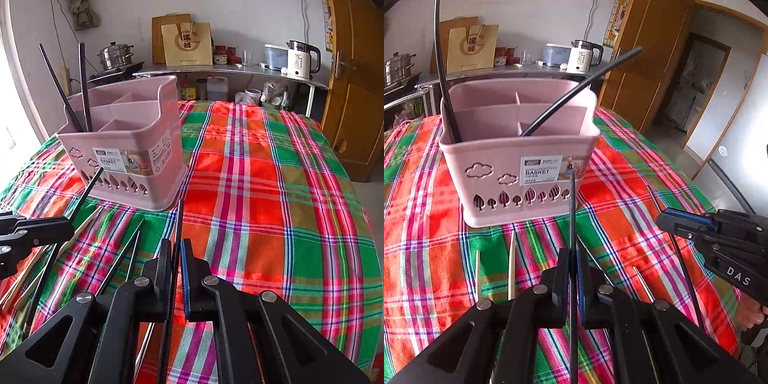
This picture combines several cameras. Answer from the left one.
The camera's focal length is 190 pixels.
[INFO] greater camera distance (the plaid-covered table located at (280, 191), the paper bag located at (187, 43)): the paper bag
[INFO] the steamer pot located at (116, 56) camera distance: 991 mm
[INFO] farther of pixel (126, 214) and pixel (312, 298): pixel (126, 214)
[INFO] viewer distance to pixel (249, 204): 224 mm
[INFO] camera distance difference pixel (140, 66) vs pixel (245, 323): 1139 mm
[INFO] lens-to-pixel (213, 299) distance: 72 mm
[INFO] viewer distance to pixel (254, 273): 164 mm
